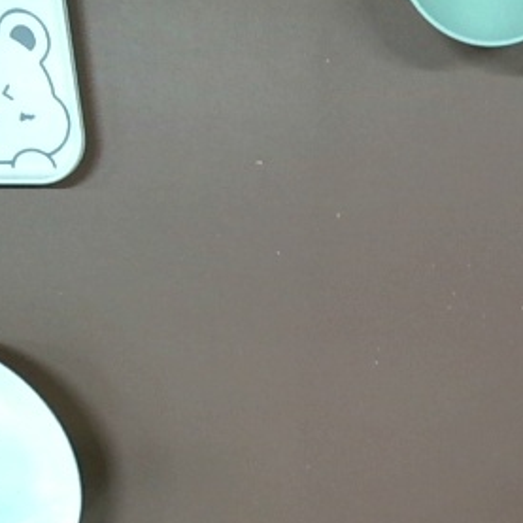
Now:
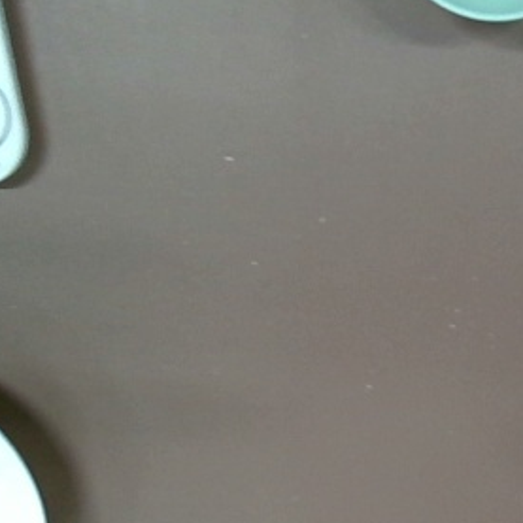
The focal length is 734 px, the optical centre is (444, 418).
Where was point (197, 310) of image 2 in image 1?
[226, 295]
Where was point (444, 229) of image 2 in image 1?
[443, 223]
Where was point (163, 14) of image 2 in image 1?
[208, 41]
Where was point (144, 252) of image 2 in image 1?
[181, 243]
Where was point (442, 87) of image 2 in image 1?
[442, 104]
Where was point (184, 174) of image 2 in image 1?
[219, 176]
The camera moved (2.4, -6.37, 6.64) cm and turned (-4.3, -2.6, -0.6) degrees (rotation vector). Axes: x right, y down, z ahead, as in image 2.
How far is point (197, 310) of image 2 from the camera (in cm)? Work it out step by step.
Same point in image 1: (226, 295)
Lens distortion: small
With the camera's turn undone = (226, 295) rotated by (4.3, 2.6, 0.6) degrees = (260, 237)
Shift in y = 237 - 310 = -73 px
Pixels from centre = 237 - 418 = -181 px
Depth = (focal length * move down - pixels from centre * move ahead) / shift = (734 * (-6.37) - (-181) * 6.64) / (-73) = (-4675.58 - (-1201.84)) / (-73) = -3473.74 / (-73) = 47.6 cm
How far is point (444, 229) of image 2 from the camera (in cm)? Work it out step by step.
Same point in image 1: (443, 223)
Lens distortion: small
With the camera's turn undone = (443, 223) rotated by (4.3, 2.6, 0.6) degrees = (479, 163)
Shift in y = 163 - 229 = -66 px
Pixels from centre = 163 - 418 = -255 px
Depth = (focal length * move down - pixels from centre * move ahead) / shift = (734 * (-6.37) - (-255) * 6.64) / (-66) = (-4675.58 - (-1693.2)) / (-66) = -2982.38 / (-66) = 45.2 cm
